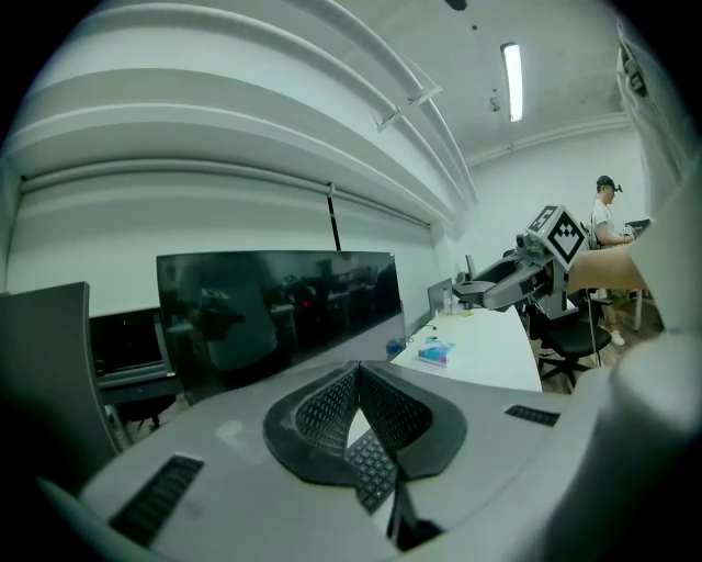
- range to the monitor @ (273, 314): 27.0 cm
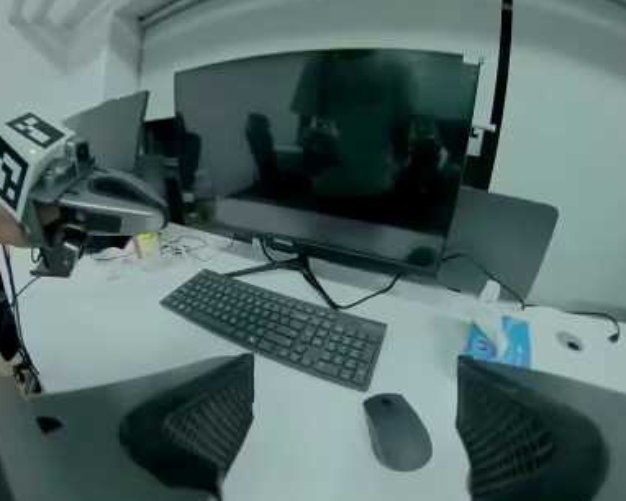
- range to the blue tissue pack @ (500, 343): 27.8 cm
